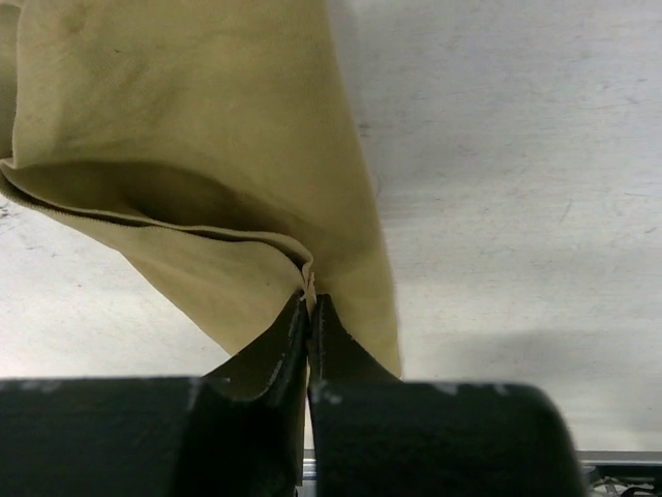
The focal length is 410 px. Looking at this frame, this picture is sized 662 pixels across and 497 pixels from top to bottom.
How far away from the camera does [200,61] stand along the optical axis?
108 millimetres

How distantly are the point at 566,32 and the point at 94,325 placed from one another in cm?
23.7

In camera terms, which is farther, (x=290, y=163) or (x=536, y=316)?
(x=536, y=316)

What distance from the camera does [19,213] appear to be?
0.507ft

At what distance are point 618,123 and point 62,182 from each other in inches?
6.96

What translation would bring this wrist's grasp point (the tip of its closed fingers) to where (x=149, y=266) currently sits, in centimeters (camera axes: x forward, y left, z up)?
(1.8, 6.9, 1.2)

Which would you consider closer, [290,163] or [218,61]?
[218,61]

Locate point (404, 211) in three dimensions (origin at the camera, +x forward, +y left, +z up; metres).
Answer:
(0.147, -0.027, 0.015)

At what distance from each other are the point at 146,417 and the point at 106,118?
117mm

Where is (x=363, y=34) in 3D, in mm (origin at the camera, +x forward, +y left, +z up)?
(101, -9, 55)

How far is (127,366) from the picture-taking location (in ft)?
0.823

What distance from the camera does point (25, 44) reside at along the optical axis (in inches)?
4.12

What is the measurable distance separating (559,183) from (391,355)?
0.124 metres

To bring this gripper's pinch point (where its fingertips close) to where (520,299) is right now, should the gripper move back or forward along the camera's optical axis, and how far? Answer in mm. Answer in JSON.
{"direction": "forward", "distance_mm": 35}

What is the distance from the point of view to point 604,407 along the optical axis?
0.273 m

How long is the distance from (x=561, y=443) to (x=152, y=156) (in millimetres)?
135

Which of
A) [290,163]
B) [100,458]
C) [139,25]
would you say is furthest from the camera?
[290,163]

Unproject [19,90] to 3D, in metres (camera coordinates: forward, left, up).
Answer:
(0.114, 0.088, 0.046)

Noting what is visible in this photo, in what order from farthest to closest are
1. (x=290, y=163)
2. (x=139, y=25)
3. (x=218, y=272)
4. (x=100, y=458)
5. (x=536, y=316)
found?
(x=536, y=316) → (x=218, y=272) → (x=290, y=163) → (x=139, y=25) → (x=100, y=458)

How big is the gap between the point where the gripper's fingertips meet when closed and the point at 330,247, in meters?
0.021

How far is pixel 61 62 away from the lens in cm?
10.8

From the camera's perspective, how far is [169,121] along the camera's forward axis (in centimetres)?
12.3

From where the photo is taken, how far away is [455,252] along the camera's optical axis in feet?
0.532

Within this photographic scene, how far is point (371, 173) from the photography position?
134 mm

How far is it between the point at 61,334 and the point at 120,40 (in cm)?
18.3

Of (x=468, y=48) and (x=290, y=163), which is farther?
(x=290, y=163)

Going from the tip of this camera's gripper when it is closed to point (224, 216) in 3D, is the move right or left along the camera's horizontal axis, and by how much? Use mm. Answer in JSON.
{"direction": "left", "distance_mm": 33}
